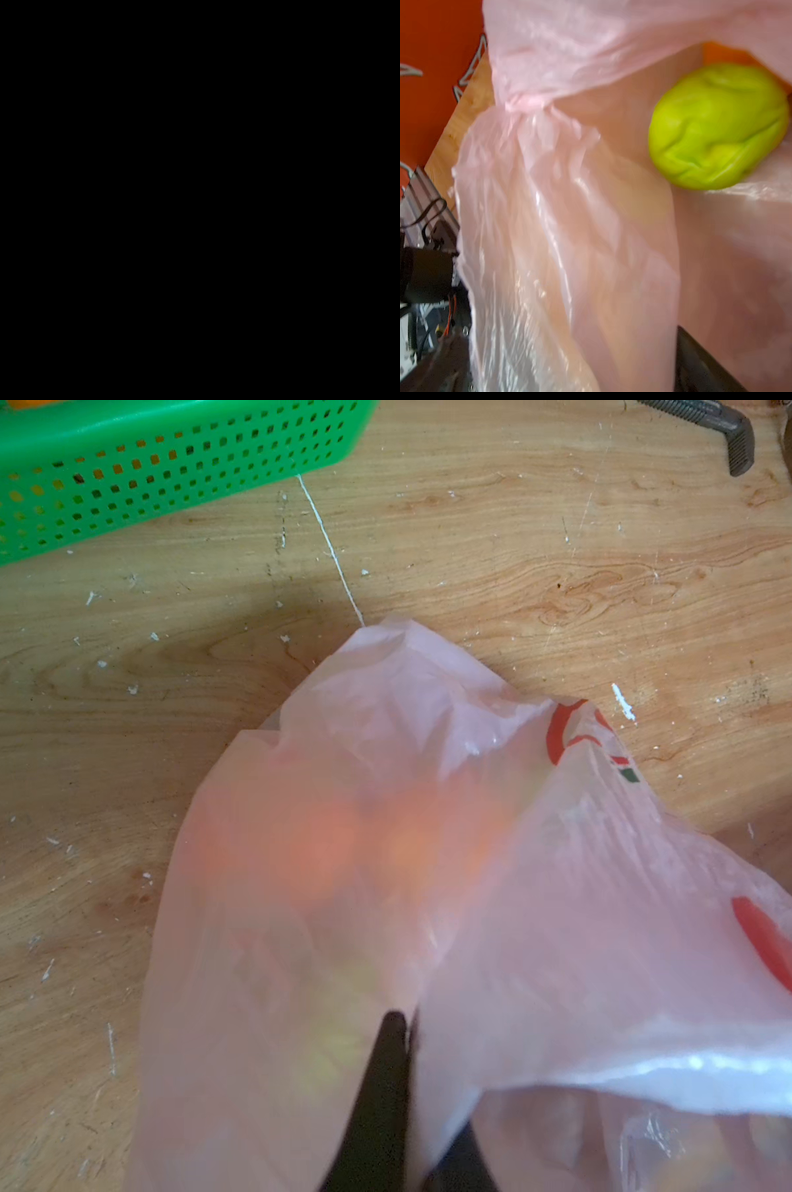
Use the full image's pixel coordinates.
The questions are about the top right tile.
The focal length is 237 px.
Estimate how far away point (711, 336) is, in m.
0.14
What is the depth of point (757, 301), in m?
0.14
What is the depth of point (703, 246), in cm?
16.0
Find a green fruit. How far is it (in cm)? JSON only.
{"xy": [716, 130], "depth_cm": 11.8}
